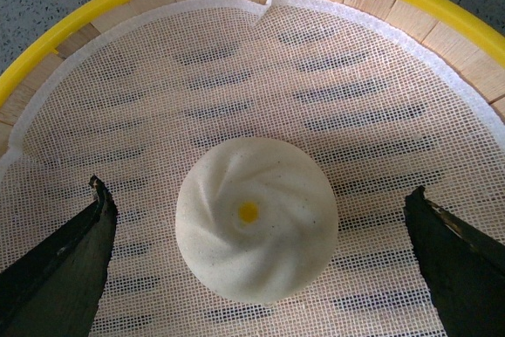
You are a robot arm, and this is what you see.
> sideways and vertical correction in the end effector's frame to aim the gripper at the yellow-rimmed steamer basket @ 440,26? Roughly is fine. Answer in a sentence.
The gripper should go 0.06 m to the right and 0.04 m up.
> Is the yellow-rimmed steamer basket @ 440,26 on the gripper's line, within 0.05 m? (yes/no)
no
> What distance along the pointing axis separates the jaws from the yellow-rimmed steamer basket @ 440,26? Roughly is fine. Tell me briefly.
Approx. 0.04 m.
